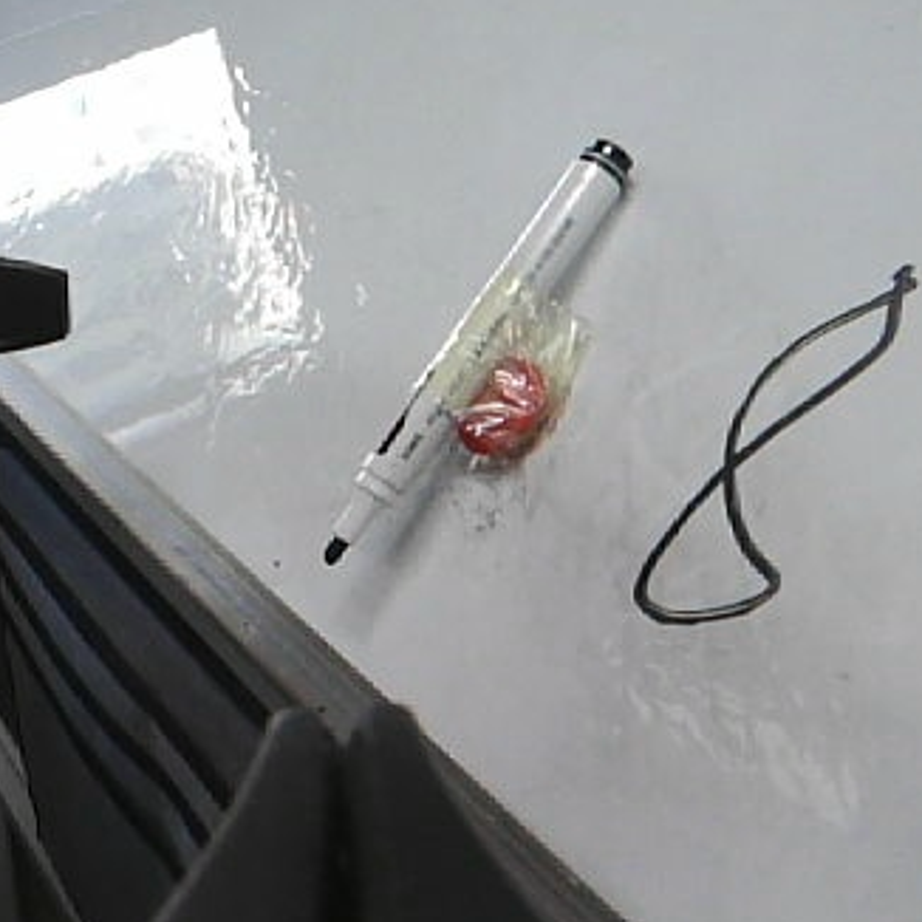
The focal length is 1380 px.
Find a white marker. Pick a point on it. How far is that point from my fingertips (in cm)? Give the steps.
Where the fingertips would meet: pixel (347, 810), depth ≈ 11.7 cm
White marker: pixel (589, 188), depth ≈ 37.8 cm
Ahead = object depth − fingertip depth = 37.8 − 11.7 = 26.1 cm
Right of the fingertips ≈ 6.8 cm
Down from the fingertips ≈ -9.9 cm
Distance = √(ahead² + right² + down²) = √(26.1² + 6.8² + (-9.9)²) = 28.7 cm
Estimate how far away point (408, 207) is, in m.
0.452
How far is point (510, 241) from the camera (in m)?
0.409
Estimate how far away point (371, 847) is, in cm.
8.7
